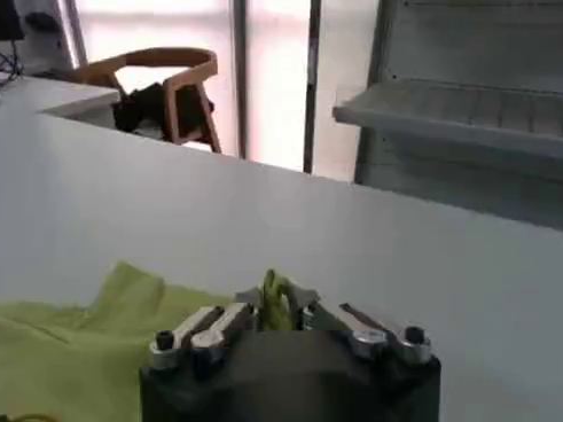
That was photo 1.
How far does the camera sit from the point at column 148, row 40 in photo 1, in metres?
about 1.957 m
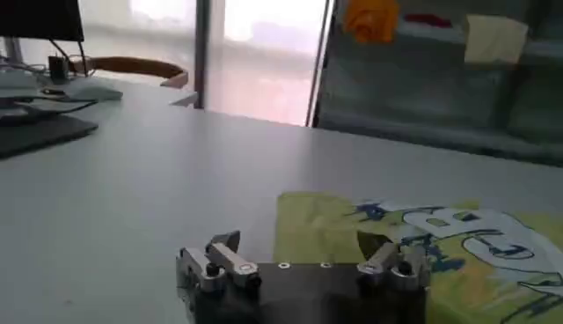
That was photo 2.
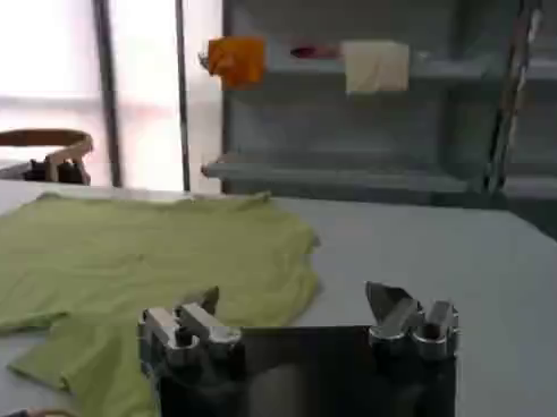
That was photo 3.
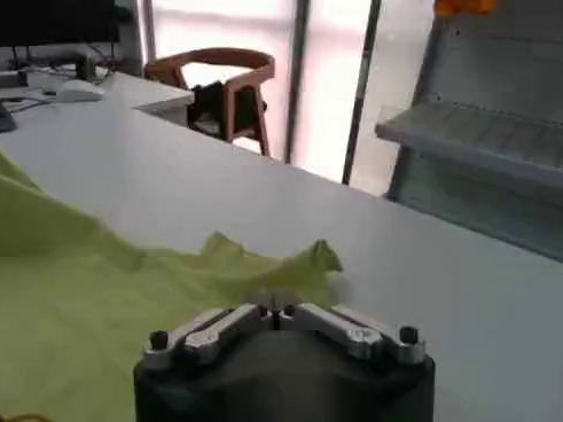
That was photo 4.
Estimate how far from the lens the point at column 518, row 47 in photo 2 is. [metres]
about 1.018 m
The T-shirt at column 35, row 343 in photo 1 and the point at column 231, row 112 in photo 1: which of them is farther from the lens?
the point at column 231, row 112 in photo 1
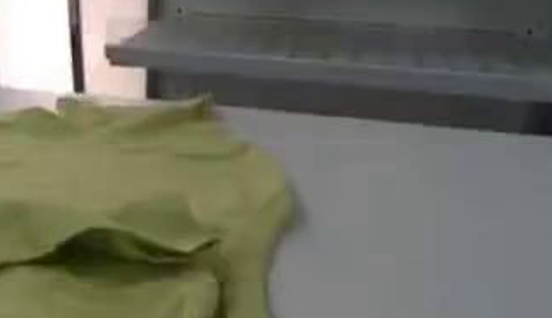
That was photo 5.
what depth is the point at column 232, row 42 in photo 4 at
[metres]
about 2.059 m
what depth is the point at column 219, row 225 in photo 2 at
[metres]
about 0.266 m
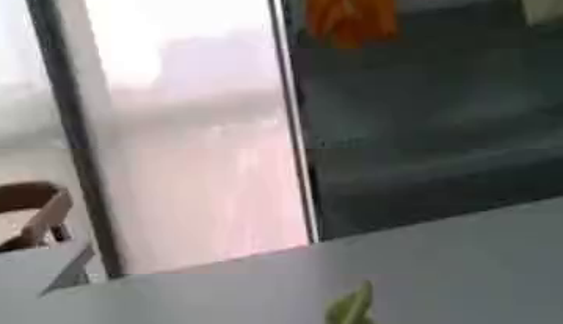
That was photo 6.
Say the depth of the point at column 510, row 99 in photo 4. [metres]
about 1.164 m
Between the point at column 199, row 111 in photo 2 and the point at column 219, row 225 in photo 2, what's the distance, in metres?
about 0.417 m
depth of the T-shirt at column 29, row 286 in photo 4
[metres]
about 0.333 m
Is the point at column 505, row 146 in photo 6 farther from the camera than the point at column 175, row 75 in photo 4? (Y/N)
N
